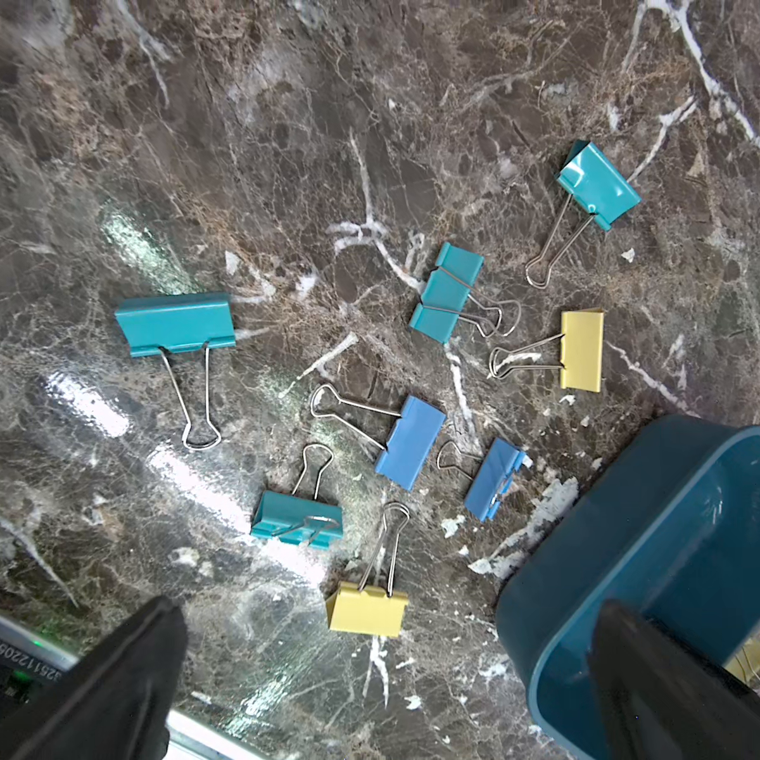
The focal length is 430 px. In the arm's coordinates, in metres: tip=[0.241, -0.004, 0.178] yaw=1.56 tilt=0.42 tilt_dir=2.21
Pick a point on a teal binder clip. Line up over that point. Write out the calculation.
Teal binder clip: pixel (167, 325)
Where the gripper would land: (288, 408)
Error right in the image ≈ -0.058 m
Error up in the image ≈ 0.049 m
Image right, in the arm's axes = (cos(yaw), sin(yaw)) = (cos(1.56), sin(1.56)) = (0.011, 1.000)
Image up, in the arm's axes = (-sin(yaw), cos(yaw)) = (-1.000, 0.011)
Move = error right × image right + error up × image up = -0.058 × (0.011, 1.000) + 0.049 × (-1.000, 0.011) = (-0.050, -0.057) m
Target = tip + move = (0.241, -0.004) + (-0.050, -0.057) = (0.191, -0.061) m
Distance to move = √((-0.050)² + (-0.057)²) = 0.076 m
Lined up before moving (within 0.02 m)? 0.076 ≥ 0.02, so no
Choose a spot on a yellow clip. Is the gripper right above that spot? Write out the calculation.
Yellow clip: pixel (581, 323)
Where the gripper would land: (288, 408)
Error right in the image ≈ 0.190 m
Error up in the image ≈ 0.042 m
Image right, in the arm's axes = (cos(yaw), sin(yaw)) = (cos(1.56), sin(1.56)) = (0.011, 1.000)
Image up, in the arm's axes = (-sin(yaw), cos(yaw)) = (-1.000, 0.011)
Move = error right × image right + error up × image up = 0.190 × (0.011, 1.000) + 0.042 × (-1.000, 0.011) = (-0.040, 0.190) m
Target = tip + move = (0.241, -0.004) + (-0.040, 0.190) = (0.201, 0.186) m
Distance to move = √((-0.040)² + 0.190²) = 0.194 m
Lined up (within 0.02 m)? 0.194 ≥ 0.02, so no
